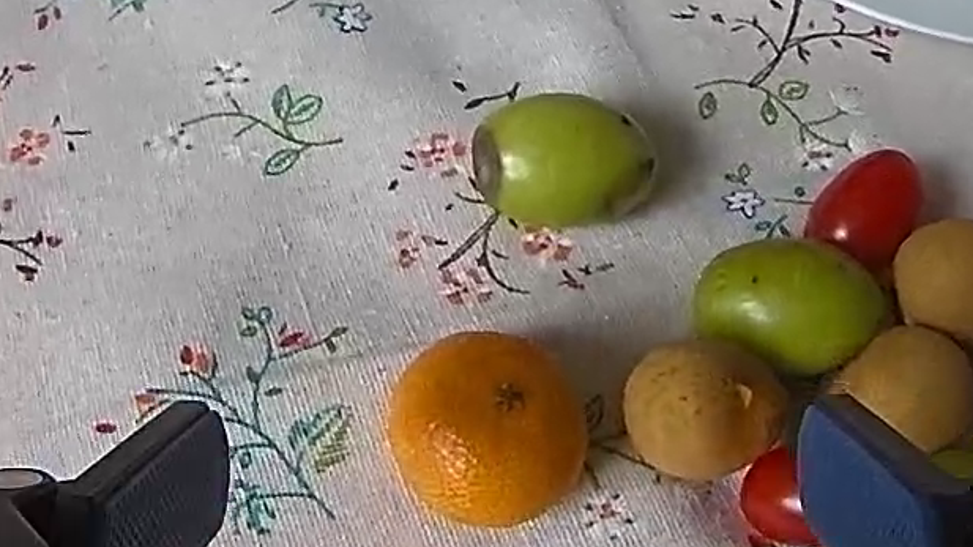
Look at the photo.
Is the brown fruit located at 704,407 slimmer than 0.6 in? No.
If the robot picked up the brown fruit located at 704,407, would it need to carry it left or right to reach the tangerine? Left.
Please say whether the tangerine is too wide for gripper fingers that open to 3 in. No.
